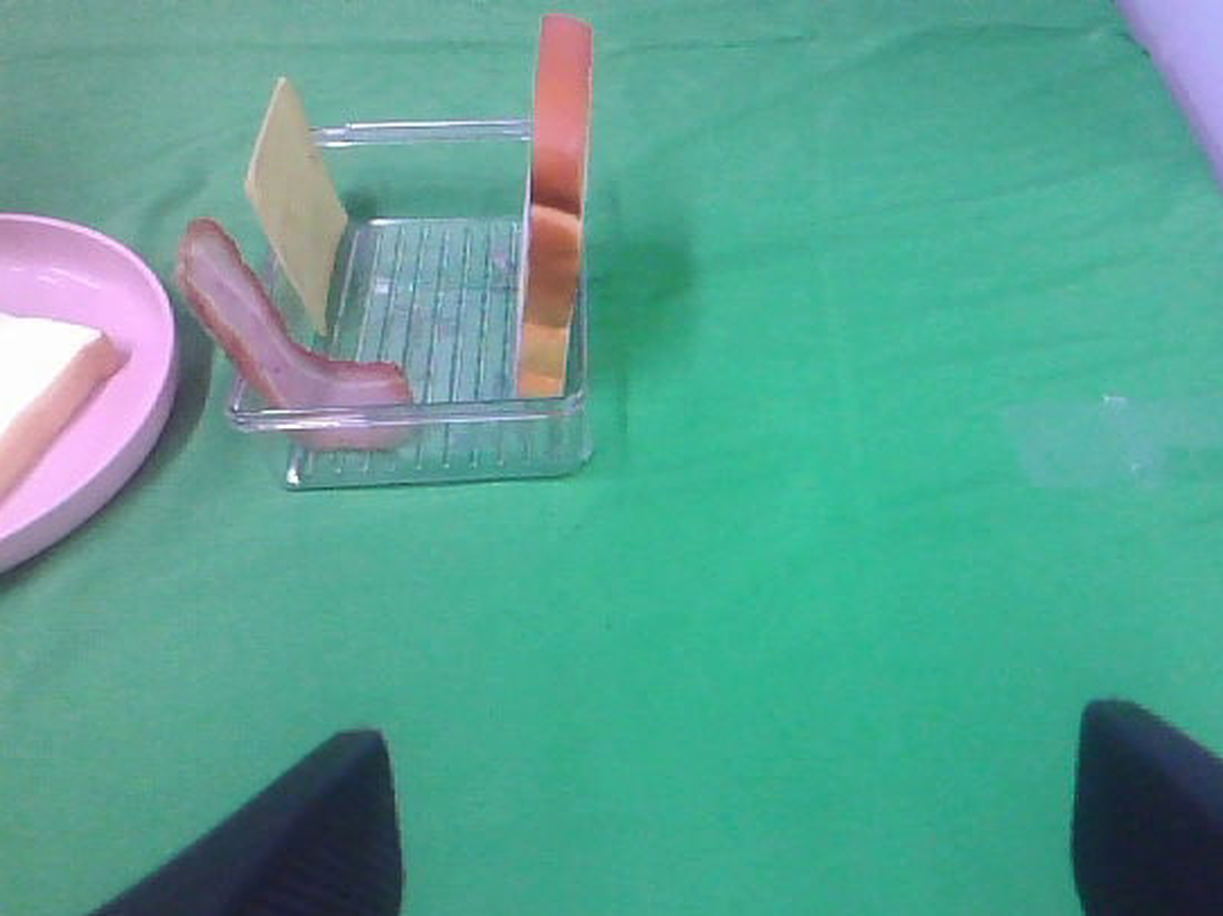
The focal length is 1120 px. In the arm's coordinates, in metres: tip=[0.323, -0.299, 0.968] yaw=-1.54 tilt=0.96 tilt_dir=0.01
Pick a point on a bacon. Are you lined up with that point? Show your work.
Bacon: pixel (296, 377)
Spot straight below the gripper: below the image
Error right in the image: about -0.153 m
Error up in the image: about 0.252 m
Image right, in the arm's axes = (cos(yaw), sin(yaw)) = (cos(-1.54), sin(-1.54)) = (0.031, -1.000)
Image up, in the arm's axes = (-sin(yaw), cos(yaw)) = (1.000, 0.031)
Move = error right * image right + error up * image up = -0.153 * (0.031, -1.000) + 0.252 * (1.000, 0.031) = (0.247, 0.161) m
Target = tip + move = (0.323, -0.299) + (0.247, 0.161) = (0.570, -0.138) m
Distance to move = sqrt(0.247^2 + 0.161^2) = 0.295 m
Lined up (within 0.02 m)? 0.295 >= 0.02, so no
